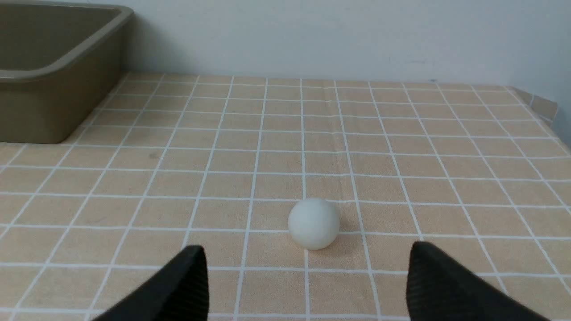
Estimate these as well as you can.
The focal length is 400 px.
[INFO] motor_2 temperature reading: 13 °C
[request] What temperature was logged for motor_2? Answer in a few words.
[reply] 13 °C
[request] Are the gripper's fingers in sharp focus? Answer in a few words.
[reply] No, they look blurry.
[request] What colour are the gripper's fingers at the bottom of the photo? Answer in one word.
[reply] Black
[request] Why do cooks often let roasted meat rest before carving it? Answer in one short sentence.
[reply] Resting helps the meat keep more of its juices when it is cut.
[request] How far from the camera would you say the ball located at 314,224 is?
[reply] 297 millimeters
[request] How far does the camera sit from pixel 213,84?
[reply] 561 millimeters
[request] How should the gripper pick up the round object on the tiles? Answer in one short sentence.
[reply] Centre the fingers on either side of it and close gently so it doesn't roll away.
